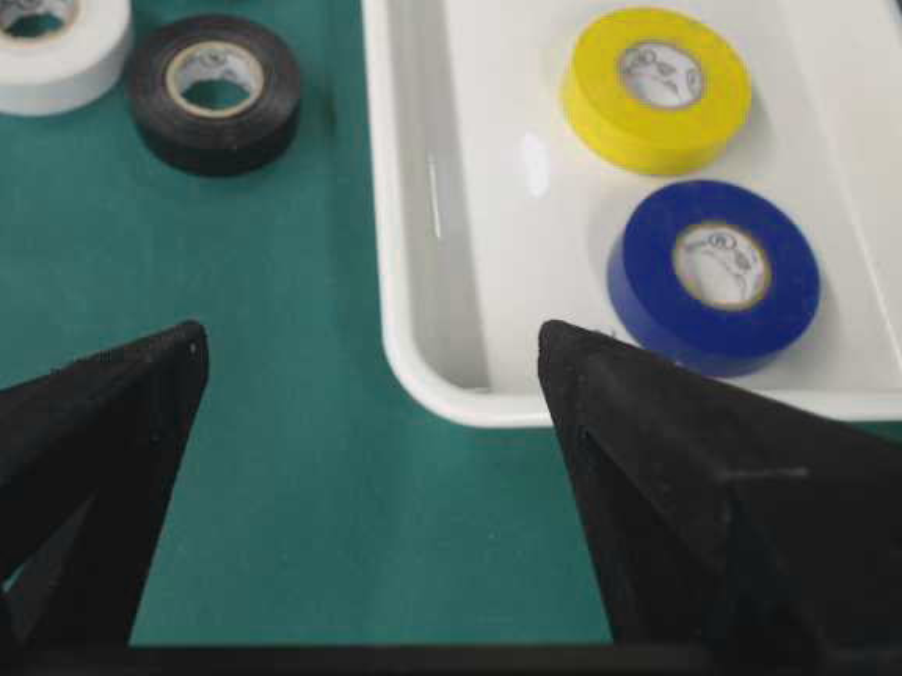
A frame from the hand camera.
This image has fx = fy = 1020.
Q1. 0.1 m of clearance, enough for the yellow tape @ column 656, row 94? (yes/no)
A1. yes

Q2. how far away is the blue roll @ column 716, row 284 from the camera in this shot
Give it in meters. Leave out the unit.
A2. 0.376

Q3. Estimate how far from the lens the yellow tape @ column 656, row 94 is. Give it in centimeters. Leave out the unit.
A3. 42.6

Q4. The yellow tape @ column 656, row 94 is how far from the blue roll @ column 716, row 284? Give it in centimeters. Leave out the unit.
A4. 9.6

